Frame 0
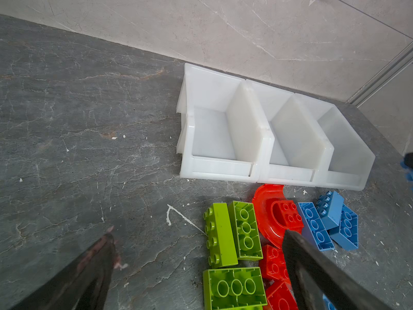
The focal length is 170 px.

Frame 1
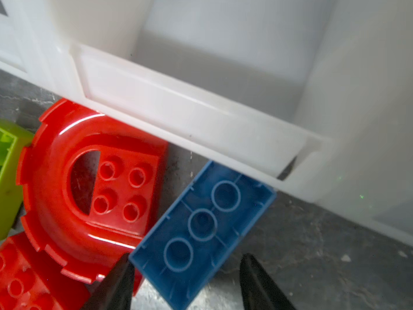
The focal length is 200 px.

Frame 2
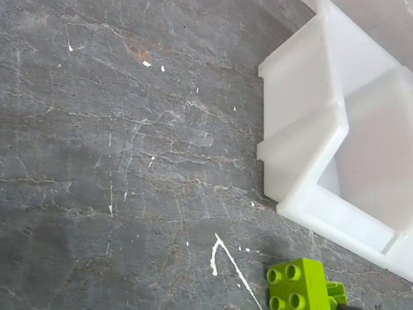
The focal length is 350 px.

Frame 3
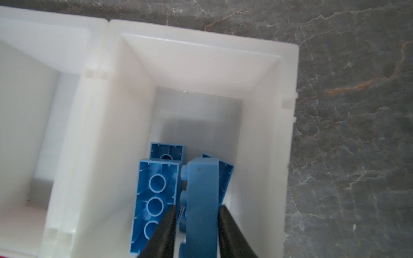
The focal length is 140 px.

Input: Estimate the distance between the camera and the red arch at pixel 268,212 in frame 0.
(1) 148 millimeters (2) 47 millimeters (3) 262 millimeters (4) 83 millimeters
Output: (3)
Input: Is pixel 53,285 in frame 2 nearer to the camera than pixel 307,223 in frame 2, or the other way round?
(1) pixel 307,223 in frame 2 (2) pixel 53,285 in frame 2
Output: (2)
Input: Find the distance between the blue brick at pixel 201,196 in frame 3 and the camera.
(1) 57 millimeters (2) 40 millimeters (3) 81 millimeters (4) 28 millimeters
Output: (3)
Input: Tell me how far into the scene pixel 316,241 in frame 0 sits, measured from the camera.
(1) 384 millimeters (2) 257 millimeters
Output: (2)
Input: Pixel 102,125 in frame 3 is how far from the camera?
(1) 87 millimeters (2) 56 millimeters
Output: (1)
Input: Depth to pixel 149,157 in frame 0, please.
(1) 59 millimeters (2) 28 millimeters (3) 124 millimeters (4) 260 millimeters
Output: (4)
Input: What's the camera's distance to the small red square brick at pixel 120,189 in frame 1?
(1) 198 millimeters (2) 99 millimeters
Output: (2)
